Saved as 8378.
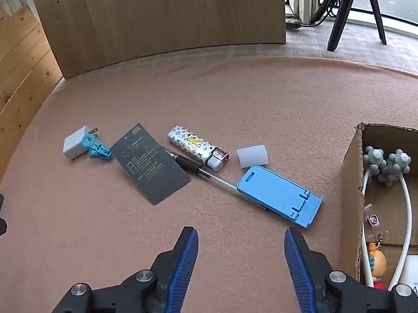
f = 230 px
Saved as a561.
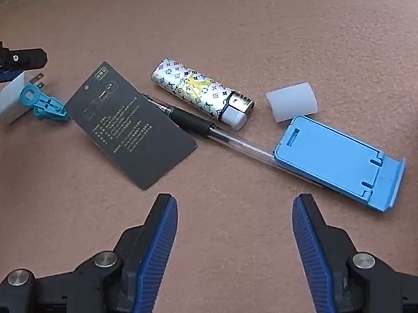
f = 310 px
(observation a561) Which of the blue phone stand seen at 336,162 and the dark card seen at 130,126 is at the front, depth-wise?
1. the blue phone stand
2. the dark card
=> 1. the blue phone stand
